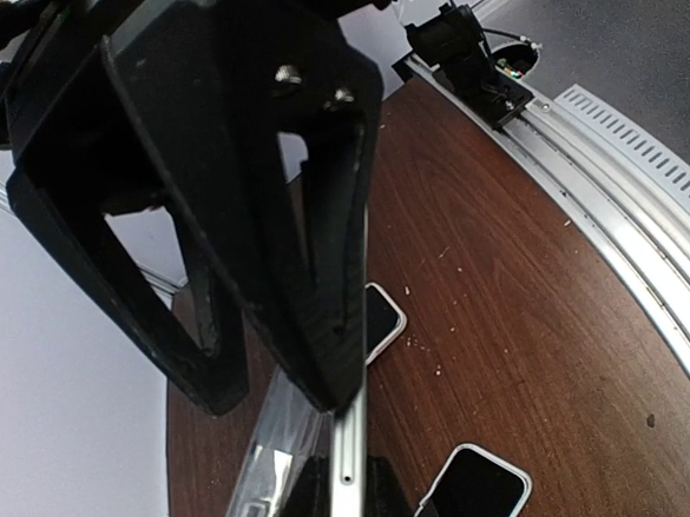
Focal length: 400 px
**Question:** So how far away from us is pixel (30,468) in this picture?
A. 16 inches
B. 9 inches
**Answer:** A. 16 inches

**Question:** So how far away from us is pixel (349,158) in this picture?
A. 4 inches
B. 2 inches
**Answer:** A. 4 inches

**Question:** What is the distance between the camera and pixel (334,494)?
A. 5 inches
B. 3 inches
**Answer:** B. 3 inches

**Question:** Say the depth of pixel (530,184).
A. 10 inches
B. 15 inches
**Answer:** B. 15 inches

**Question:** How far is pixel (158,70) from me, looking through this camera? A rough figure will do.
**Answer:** 2 inches.

